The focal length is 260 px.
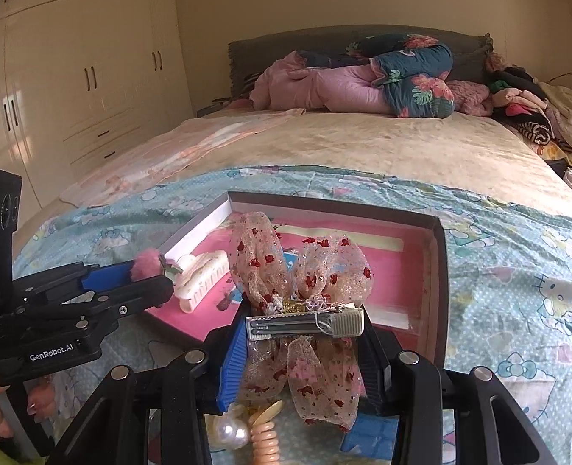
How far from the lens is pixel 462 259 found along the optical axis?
0.830 feet

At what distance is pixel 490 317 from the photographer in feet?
0.58

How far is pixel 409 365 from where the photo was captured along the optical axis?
6.7cm

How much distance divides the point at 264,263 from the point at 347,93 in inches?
45.77

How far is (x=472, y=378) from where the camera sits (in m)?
0.06

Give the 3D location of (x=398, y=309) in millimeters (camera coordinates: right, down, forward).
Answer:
(103, 70, 215)

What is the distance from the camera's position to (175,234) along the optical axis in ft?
1.00

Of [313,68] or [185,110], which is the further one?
[185,110]

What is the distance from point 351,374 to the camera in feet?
0.30

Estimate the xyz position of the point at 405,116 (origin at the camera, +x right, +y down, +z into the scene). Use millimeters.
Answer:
(503, -505, 956)

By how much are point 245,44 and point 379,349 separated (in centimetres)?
246.7

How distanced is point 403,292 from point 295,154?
0.45 meters

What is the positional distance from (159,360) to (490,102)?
1.85 metres

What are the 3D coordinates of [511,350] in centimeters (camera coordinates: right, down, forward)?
(19.3, 10.0, 14.3)

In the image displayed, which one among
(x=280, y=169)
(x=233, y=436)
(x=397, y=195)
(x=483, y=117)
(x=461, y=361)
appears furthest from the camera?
(x=483, y=117)

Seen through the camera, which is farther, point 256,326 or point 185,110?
point 185,110

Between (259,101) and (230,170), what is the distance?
115.9 centimetres

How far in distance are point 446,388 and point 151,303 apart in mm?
157

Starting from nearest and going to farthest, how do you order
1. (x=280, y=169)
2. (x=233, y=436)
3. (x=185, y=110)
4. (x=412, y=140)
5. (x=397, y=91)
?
1. (x=233, y=436)
2. (x=280, y=169)
3. (x=412, y=140)
4. (x=397, y=91)
5. (x=185, y=110)

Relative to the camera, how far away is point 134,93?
189.8cm

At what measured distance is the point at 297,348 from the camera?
0.312 ft

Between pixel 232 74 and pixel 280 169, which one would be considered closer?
pixel 280 169

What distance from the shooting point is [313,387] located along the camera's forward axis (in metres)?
0.09
